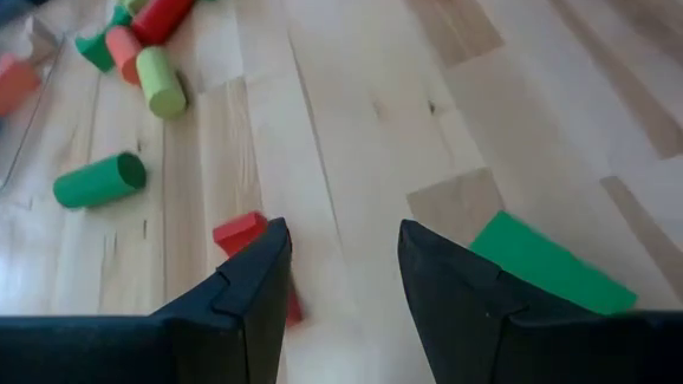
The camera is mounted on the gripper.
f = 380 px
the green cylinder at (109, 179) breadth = 3 centimetres
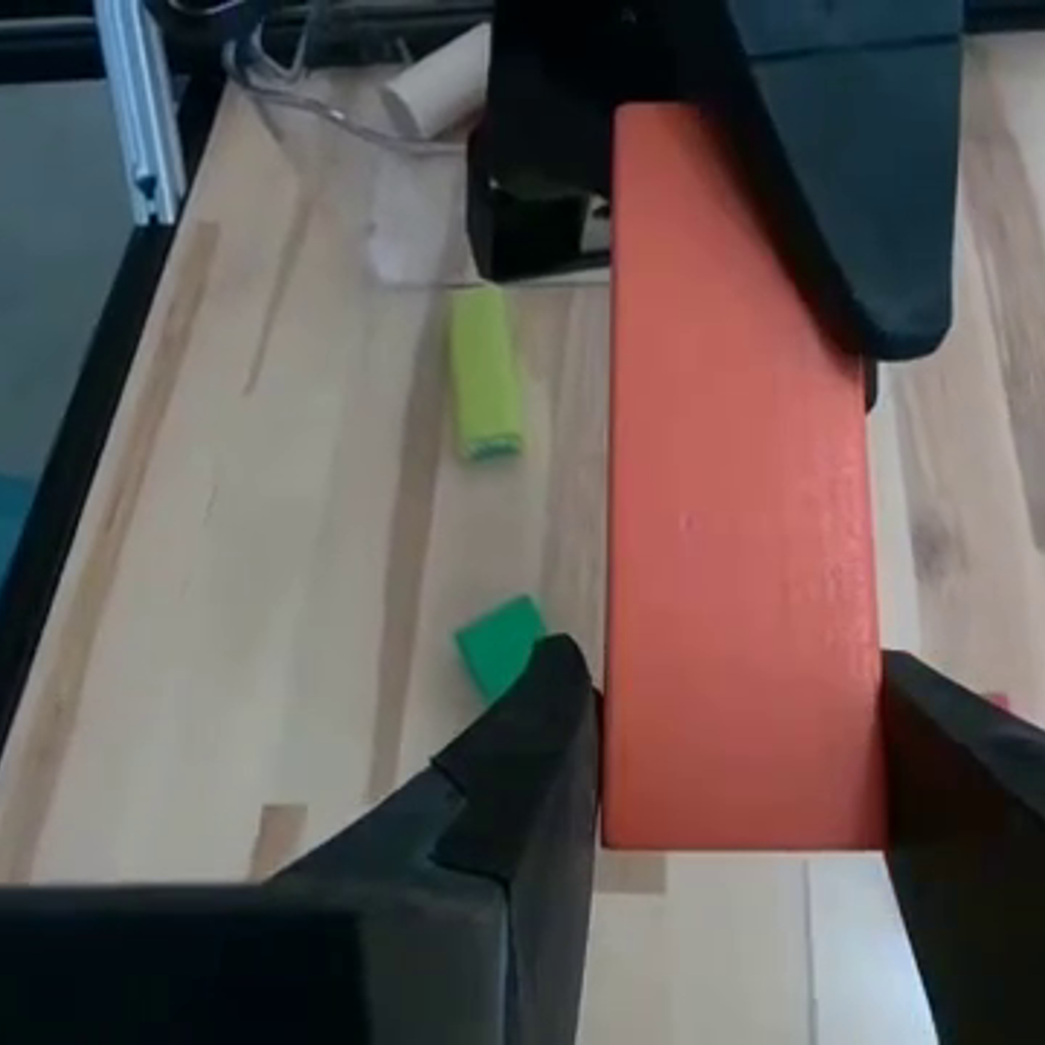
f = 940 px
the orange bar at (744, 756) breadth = 3 centimetres
